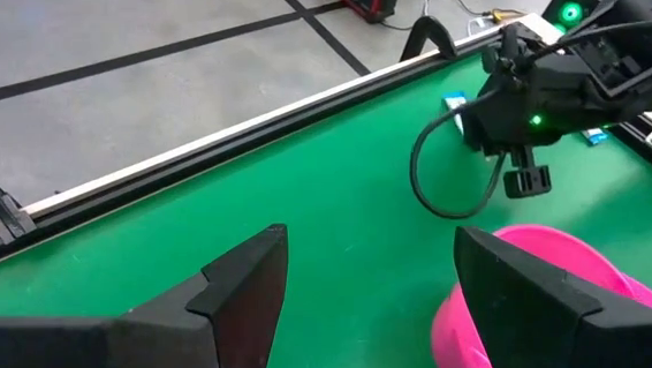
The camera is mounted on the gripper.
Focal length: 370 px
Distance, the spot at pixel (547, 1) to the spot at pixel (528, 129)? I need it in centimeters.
roughly 303.0 centimeters
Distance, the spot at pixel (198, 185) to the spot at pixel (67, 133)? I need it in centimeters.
roughly 135.8 centimeters
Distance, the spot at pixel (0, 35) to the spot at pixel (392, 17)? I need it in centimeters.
roughly 196.1 centimeters
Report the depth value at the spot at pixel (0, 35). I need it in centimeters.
About 171.2 centimeters.
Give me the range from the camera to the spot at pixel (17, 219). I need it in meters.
The spot at pixel (17, 219) sits about 0.341 meters away.
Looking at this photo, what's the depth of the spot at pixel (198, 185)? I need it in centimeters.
Roughly 41.6 centimeters.
